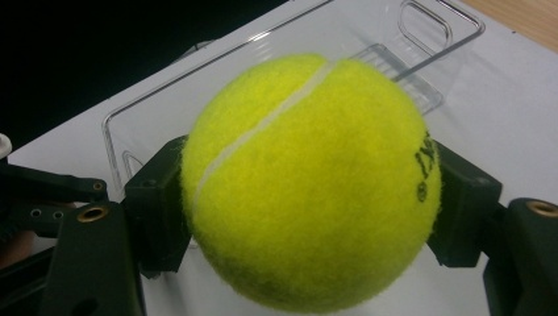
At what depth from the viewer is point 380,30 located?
304 mm

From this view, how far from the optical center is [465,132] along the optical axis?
0.230 meters

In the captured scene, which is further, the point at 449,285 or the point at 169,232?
the point at 449,285

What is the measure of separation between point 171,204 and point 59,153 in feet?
1.020

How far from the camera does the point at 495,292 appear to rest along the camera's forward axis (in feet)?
0.224

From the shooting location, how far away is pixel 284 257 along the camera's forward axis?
62mm

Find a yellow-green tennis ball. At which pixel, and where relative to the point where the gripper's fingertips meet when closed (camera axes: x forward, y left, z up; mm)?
(309, 181), offset (-53, 2, 4)

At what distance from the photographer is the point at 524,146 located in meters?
0.215

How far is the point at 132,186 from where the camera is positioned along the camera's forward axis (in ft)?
0.236

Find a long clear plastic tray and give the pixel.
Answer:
(253, 50)

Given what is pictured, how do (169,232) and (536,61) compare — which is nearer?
(169,232)

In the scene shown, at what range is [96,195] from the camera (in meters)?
0.182

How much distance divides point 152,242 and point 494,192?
9.0cm

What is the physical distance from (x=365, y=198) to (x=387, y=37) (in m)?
0.289

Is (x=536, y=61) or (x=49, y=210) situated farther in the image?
(x=536, y=61)

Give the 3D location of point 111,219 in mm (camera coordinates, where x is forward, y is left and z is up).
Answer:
(69, 41, -15)

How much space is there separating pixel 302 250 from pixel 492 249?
0.051 m

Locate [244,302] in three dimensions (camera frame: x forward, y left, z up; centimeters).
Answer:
(20.2, 2.4, -10.2)

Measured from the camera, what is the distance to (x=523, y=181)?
20.4 cm
